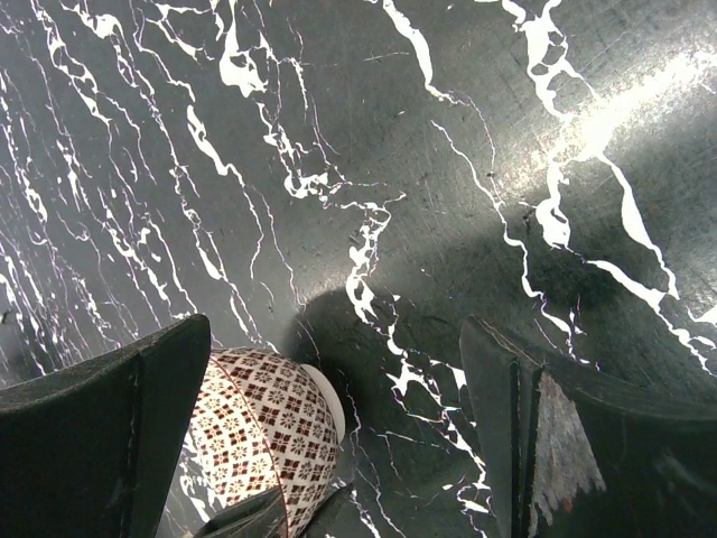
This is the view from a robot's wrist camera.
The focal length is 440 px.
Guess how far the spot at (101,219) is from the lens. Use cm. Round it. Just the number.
38

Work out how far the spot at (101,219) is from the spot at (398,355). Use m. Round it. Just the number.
0.29

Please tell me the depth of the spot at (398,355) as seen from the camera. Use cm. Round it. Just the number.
24

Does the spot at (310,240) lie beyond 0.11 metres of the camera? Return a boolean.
true

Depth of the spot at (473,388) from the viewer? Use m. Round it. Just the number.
0.14

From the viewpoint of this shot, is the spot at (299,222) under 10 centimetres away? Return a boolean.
false

